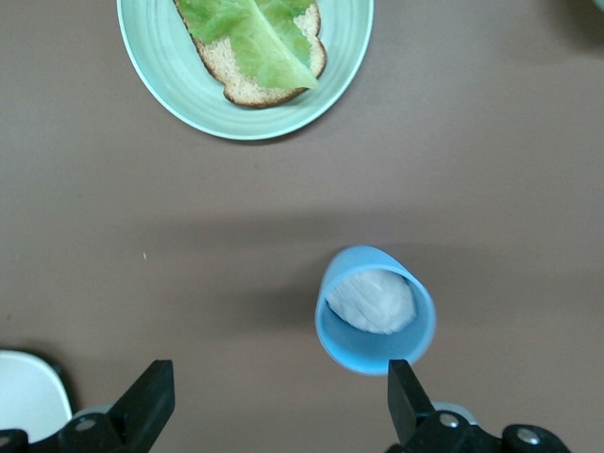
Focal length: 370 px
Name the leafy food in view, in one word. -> Lettuce
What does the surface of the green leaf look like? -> It is wrinkled, with a paler rib running through it.
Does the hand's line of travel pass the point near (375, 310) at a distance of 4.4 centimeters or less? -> nope
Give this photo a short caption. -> Robot gripper above a table with food and a cup
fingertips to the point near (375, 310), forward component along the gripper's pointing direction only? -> about 12.2 centimeters
